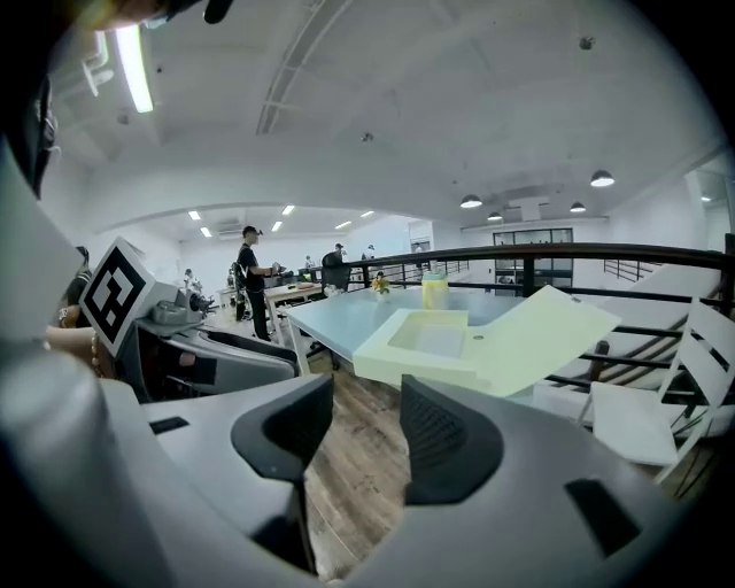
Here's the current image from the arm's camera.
| the spot at pixel (x=512, y=345) camera distance (feet) | 1.0 |
| estimated depth of the spot at pixel (x=338, y=160) (feet) | 9.1 |
| closer one (the spot at pixel (x=394, y=448), the spot at pixel (x=510, y=165)) | spot at pixel (x=394, y=448) |
| proximity winner the spot at pixel (x=366, y=188) vs the spot at pixel (x=341, y=383) | spot at pixel (x=341, y=383) |
| range to the spot at pixel (x=323, y=164) (feet) | 8.8 |
